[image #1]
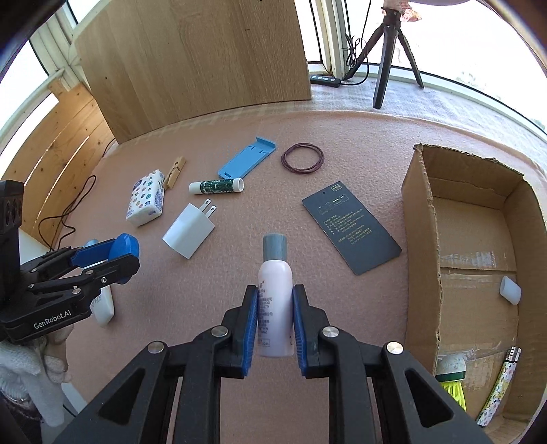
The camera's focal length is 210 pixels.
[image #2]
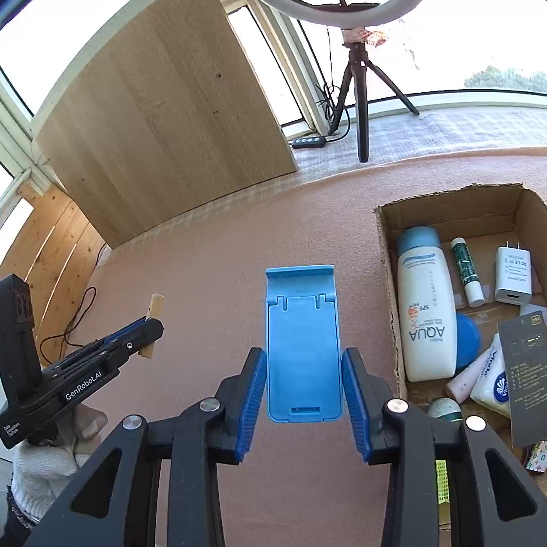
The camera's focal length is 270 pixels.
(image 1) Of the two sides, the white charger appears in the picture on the left.
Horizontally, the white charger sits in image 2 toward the right.
